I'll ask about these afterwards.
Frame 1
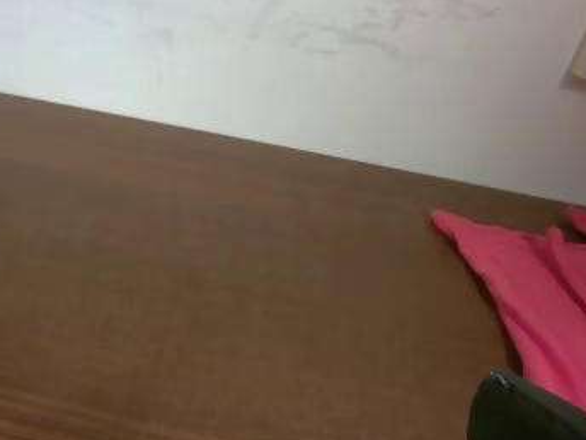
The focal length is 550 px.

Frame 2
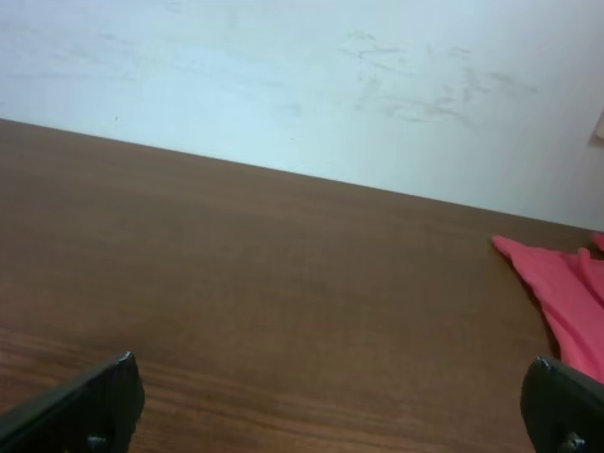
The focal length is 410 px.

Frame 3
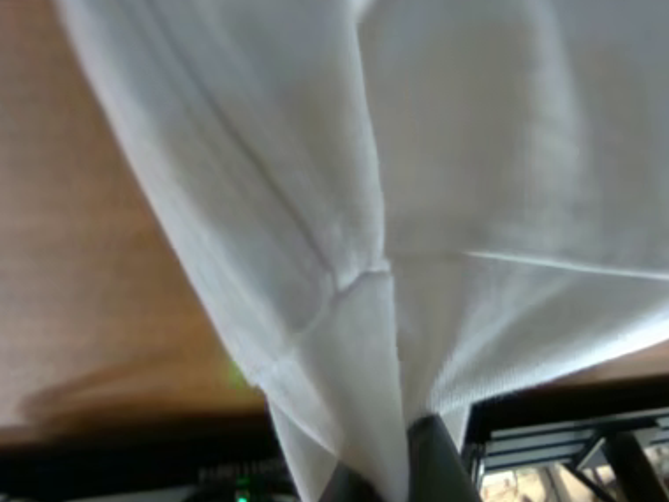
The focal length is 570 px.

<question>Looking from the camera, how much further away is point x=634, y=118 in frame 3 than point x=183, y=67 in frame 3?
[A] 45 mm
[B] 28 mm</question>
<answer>[B]</answer>
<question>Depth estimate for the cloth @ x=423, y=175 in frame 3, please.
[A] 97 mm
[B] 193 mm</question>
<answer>[B]</answer>
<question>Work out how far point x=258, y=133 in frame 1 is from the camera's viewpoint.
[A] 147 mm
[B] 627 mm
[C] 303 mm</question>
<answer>[B]</answer>
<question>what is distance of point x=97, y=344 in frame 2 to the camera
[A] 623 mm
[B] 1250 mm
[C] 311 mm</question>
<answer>[C]</answer>
